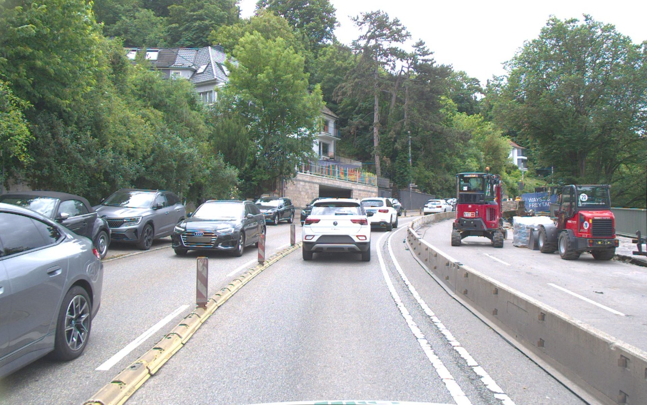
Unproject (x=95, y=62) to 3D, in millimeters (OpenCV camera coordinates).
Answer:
(-7178, -4006, 16759)

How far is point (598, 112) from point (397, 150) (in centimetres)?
3741

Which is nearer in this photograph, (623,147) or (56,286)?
(56,286)

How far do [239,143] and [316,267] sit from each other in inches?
788

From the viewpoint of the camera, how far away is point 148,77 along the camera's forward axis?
27.9 meters

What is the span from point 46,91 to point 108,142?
3055 millimetres

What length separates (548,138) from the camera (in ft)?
133

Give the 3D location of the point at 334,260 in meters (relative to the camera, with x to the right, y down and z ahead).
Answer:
(0.16, 1.52, 14.17)

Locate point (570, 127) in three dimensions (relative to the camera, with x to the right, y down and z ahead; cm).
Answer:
(1630, -461, 3676)

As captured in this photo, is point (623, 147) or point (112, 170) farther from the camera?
point (623, 147)

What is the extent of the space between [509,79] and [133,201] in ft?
105

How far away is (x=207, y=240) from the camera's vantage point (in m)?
14.3

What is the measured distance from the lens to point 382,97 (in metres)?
71.7

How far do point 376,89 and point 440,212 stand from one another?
24539 millimetres

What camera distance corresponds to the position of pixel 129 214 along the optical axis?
15.0 meters

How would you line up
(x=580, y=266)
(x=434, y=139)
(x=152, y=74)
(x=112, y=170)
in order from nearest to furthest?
(x=580, y=266) < (x=112, y=170) < (x=152, y=74) < (x=434, y=139)

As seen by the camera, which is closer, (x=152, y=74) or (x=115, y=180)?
(x=115, y=180)

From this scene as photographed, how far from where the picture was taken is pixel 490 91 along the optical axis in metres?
42.2

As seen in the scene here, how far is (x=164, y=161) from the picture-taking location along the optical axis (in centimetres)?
2337

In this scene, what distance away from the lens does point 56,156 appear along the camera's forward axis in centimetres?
1576

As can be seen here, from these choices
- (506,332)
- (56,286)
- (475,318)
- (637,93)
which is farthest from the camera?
(637,93)

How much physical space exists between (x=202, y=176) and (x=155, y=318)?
19113mm

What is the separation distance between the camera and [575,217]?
15166 millimetres
